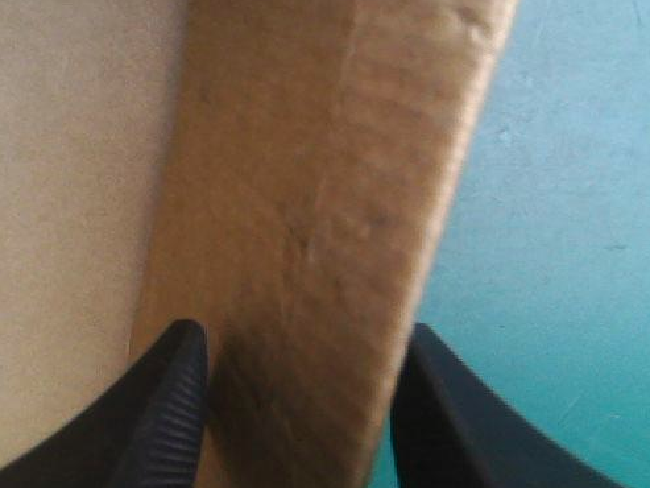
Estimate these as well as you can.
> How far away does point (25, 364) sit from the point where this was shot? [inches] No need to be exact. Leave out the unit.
8
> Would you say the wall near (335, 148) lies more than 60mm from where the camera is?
Yes.
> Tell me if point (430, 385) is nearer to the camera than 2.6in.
No.
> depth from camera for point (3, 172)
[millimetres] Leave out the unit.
175
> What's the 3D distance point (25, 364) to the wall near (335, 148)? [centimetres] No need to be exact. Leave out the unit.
14
